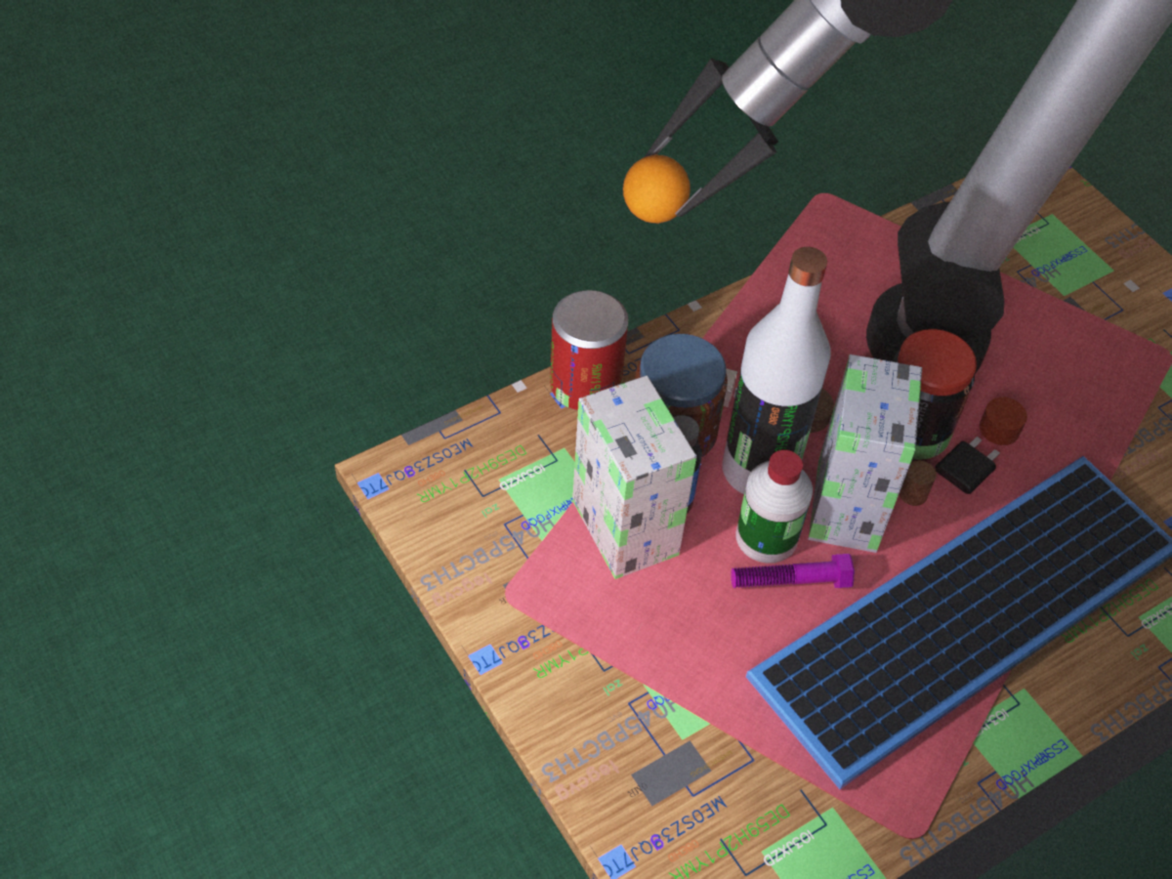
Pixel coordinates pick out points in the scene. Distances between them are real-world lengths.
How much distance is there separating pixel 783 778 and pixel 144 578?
1181mm

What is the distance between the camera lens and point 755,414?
1.36 meters

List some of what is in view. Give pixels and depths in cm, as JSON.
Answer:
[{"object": "box", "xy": [632, 476], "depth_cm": 127.1}, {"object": "bottle", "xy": [774, 508], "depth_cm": 134.9}]

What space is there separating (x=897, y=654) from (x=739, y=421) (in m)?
0.26

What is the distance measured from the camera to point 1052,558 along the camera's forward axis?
141.5 centimetres

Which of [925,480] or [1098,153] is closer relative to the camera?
[925,480]

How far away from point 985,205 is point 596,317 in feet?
1.25

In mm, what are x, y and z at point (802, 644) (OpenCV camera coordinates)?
(197, 186, 1352)

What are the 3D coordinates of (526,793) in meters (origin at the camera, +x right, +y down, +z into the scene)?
(-0.079, 0.471, 1.979)

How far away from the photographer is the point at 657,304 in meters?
2.50

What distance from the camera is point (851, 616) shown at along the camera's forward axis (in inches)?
53.85

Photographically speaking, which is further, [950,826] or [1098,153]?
[1098,153]

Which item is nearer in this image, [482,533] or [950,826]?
[950,826]

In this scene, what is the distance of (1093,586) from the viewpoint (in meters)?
1.40

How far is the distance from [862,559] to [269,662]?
98.1 centimetres

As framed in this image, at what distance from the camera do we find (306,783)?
1974 millimetres

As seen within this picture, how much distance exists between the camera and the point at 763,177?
8.833 ft

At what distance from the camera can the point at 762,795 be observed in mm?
1281
